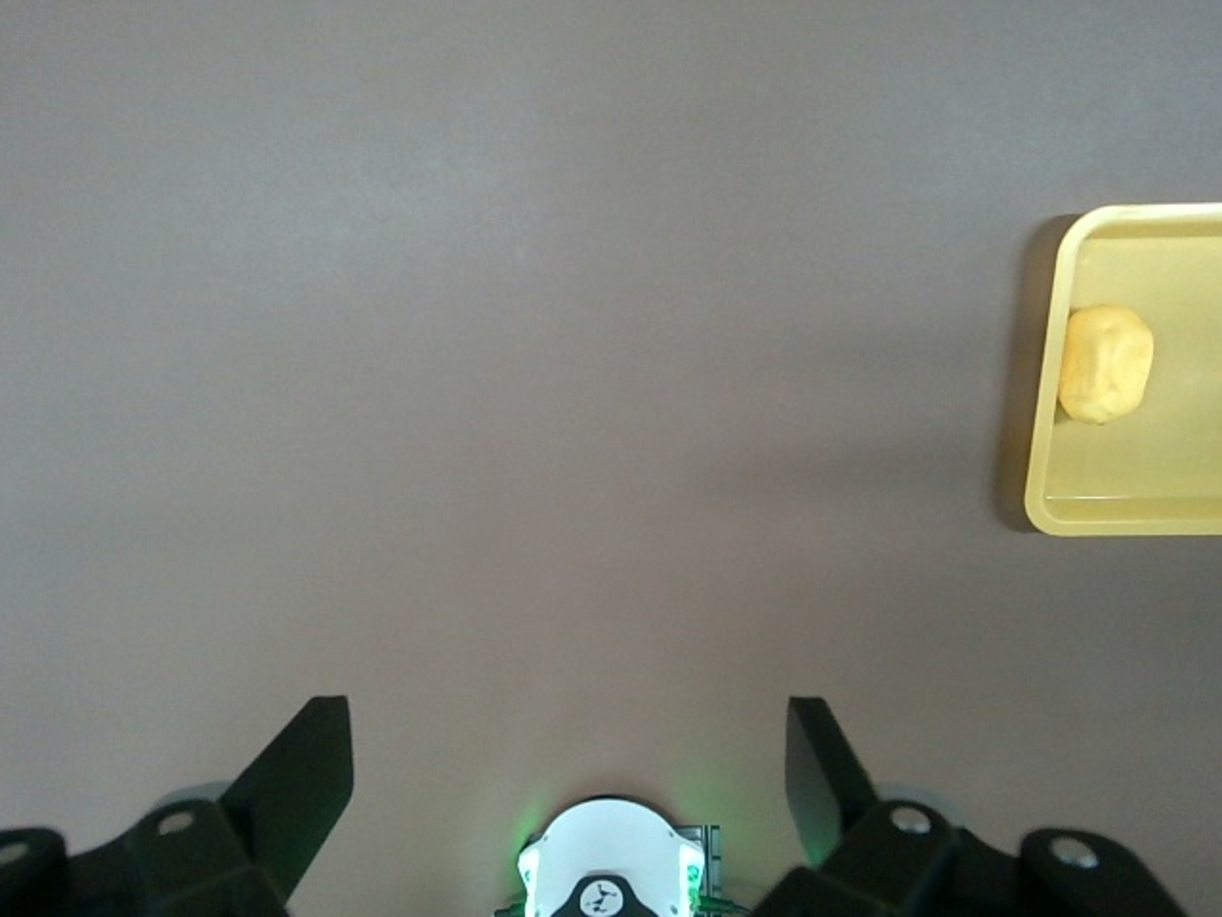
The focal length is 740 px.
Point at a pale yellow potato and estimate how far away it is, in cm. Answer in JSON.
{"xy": [1110, 342], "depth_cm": 56.3}
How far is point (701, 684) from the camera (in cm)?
68.7
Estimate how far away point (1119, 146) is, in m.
0.55
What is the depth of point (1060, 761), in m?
0.69
